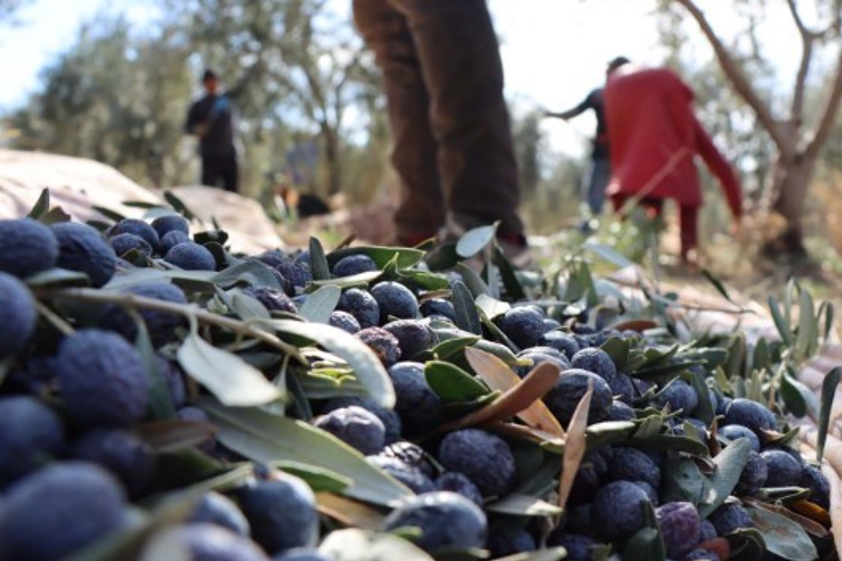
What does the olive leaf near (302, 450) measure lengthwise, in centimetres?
6.6 cm.
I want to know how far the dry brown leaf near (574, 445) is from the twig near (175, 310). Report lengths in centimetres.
12.4 cm.
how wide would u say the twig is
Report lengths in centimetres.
0.3 cm.
